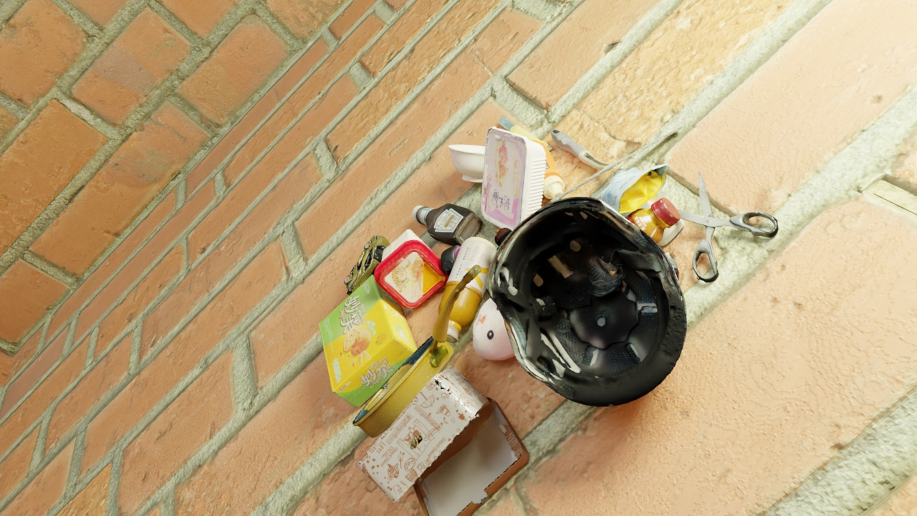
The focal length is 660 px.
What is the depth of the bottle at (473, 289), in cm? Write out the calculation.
Edges: (483, 237), (447, 339)
Real size ≈ 18.7 cm
Apparent size = sqrt((483 - 447)^2 + (339 - 237)^2) = 108 px
Depth = focal length * real size / apparent size = 660 * 18.7 / 108 = 114.3 cm
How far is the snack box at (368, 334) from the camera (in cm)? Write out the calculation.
Edges: (330, 385), (404, 315)
Real size ≈ 19.2 cm
Apparent size = sqrt((404 - 330)^2 + (385 - 315)^2) = 102 px
Depth = focal length * real size / apparent size = 660 * 19.2 / 102 = 124.2 cm
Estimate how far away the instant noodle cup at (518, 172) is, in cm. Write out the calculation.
Edges: (518, 134), (507, 228)
Real size ≈ 16.7 cm
Apparent size = sqrt((518 - 507)^2 + (228 - 134)^2) = 95 px
Depth = focal length * real size / apparent size = 660 * 16.7 / 95 = 116.0 cm
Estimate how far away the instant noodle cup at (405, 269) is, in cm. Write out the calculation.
Edges: (386, 247), (432, 295)
Real size ≈ 12.8 cm
Apparent size = sqrt((432 - 386)^2 + (295 - 247)^2) = 66 px
Depth = focal length * real size / apparent size = 660 * 12.8 / 66 = 128.0 cm
